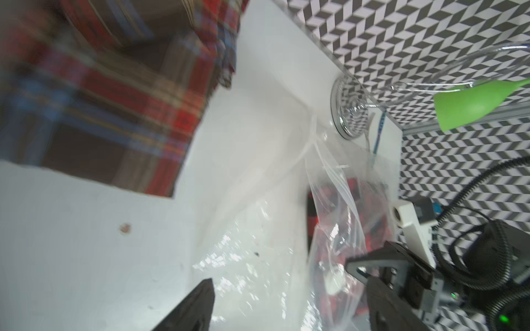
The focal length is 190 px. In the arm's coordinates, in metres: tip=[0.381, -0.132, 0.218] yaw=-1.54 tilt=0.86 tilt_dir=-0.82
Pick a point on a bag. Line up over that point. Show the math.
Bag: at (258, 258)
Spot straight below the gripper: (173, 217)
Error right in the picture ≈ 0.138 m
Error up in the picture ≈ -0.084 m
Picture right, in the arm's axes = (cos(yaw), sin(yaw)) = (cos(-1.54), sin(-1.54)) = (0.031, -1.000)
Picture up, in the arm's axes = (-sin(yaw), cos(yaw)) = (1.000, 0.031)
Move = error right * picture right + error up * picture up = 0.138 * (0.031, -1.000) + (-0.084) * (1.000, 0.031) = (-0.080, -0.141) m
New position = tip + move = (0.381, -0.132) + (-0.080, -0.141) = (0.301, -0.273) m
Distance to move = sqrt((-0.080)^2 + (-0.141)^2) = 0.162 m
Already lined up (within 0.02 m)? 0.162 >= 0.02, so no
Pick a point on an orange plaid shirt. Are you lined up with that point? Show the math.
Orange plaid shirt: at (100, 100)
Spot straight below the gripper: (173, 217)
Error right in the picture ≈ -0.073 m
Error up in the picture ≈ 0.119 m
Picture right, in the arm's axes = (cos(yaw), sin(yaw)) = (cos(-1.54), sin(-1.54)) = (0.031, -1.000)
Picture up, in the arm's axes = (-sin(yaw), cos(yaw)) = (1.000, 0.031)
Move = error right * picture right + error up * picture up = -0.073 * (0.031, -1.000) + 0.119 * (1.000, 0.031) = (0.117, 0.077) m
New position = tip + move = (0.381, -0.132) + (0.117, 0.077) = (0.498, -0.055) m
Distance to move = sqrt(0.117^2 + 0.077^2) = 0.140 m
Lined up (within 0.02 m)? 0.140 >= 0.02, so no
